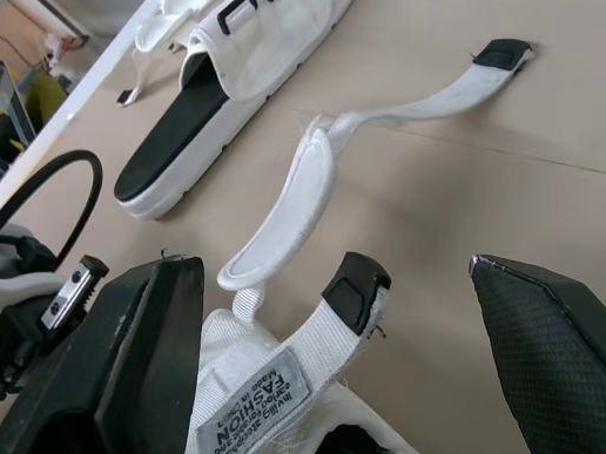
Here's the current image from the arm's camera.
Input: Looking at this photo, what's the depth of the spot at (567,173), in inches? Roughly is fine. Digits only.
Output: 7
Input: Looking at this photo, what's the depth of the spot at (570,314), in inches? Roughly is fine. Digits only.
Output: 3
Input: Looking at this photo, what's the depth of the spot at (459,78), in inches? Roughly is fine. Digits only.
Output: 9
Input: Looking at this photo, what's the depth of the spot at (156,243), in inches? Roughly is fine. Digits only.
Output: 13
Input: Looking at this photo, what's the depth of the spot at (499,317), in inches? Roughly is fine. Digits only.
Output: 4
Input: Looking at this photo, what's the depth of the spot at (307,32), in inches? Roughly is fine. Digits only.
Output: 13
